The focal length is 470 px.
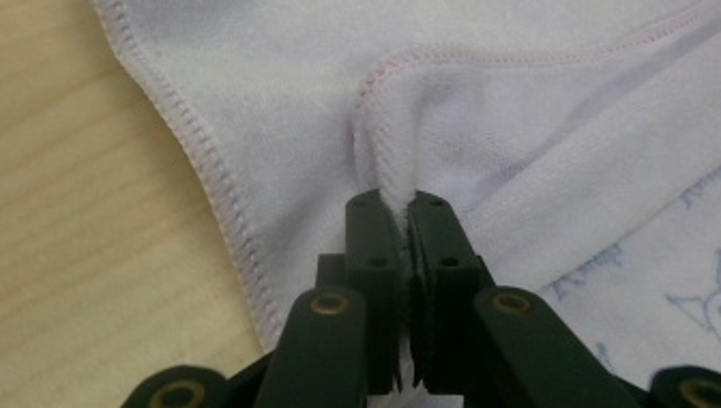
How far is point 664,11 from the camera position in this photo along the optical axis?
7.11 inches

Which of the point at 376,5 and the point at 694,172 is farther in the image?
the point at 694,172

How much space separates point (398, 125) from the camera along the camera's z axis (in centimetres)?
11.3

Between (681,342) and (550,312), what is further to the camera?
(681,342)

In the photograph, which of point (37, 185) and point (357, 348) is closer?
point (357, 348)

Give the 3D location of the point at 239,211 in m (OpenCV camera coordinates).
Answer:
(-0.025, 0.002, 0.094)

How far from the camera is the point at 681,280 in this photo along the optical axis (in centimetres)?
14.9

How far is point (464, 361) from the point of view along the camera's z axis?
0.080 m

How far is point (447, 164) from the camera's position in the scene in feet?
0.423

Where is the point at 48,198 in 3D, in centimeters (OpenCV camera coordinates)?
(-7.3, -0.1, 10.6)

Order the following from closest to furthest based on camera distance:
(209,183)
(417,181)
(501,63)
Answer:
(209,183)
(417,181)
(501,63)

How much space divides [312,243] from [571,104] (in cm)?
10.2

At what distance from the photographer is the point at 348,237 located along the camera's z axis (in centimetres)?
8.8

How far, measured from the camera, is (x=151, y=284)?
0.104 meters

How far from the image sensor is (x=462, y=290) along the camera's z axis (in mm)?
77

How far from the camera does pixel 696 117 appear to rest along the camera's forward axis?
0.550 feet

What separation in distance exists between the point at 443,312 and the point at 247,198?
45 millimetres

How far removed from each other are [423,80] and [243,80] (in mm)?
47

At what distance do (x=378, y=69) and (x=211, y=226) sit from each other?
5.9cm

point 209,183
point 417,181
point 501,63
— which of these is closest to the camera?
point 209,183

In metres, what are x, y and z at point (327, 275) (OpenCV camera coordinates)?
(-0.006, 0.013, 0.084)

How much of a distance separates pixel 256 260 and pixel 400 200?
3.4cm

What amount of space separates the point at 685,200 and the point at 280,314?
150 millimetres
